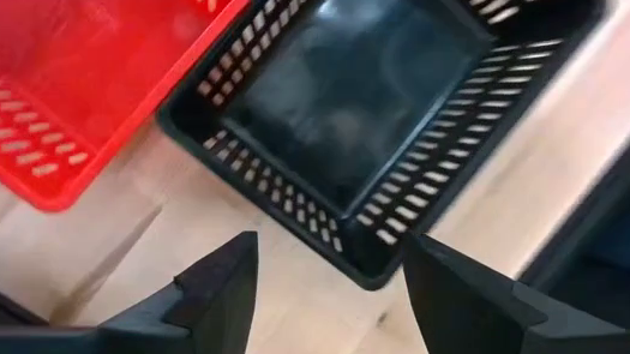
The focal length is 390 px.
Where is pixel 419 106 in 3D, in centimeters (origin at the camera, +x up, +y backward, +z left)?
(4.0, -22.0, -5.8)

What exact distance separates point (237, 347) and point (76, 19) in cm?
18.9

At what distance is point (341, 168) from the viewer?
0.717ft

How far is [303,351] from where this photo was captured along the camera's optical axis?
9.09 inches

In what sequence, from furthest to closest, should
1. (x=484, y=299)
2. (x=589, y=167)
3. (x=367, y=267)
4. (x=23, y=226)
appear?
1. (x=589, y=167)
2. (x=23, y=226)
3. (x=367, y=267)
4. (x=484, y=299)

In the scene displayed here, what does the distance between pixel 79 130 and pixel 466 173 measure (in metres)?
0.19

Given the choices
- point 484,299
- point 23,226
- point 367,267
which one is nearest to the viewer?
point 484,299

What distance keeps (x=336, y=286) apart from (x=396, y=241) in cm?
6.7

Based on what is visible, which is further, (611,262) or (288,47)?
(611,262)

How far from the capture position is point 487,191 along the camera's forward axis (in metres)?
0.23

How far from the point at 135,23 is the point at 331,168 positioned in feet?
0.42

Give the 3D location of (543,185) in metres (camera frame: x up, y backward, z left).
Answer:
(-0.005, -0.237, -0.137)

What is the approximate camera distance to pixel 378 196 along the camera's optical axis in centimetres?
21.6

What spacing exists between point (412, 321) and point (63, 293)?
0.20m

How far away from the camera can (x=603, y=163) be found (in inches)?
9.47

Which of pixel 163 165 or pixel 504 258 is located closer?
pixel 163 165

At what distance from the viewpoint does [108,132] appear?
19.8 cm

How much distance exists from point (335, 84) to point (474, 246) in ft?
0.42

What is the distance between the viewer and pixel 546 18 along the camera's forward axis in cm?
18.5

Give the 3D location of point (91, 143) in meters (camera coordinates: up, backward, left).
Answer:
(0.018, -0.198, 0.116)

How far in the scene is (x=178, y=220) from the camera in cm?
21.1

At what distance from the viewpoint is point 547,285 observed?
24.5 centimetres
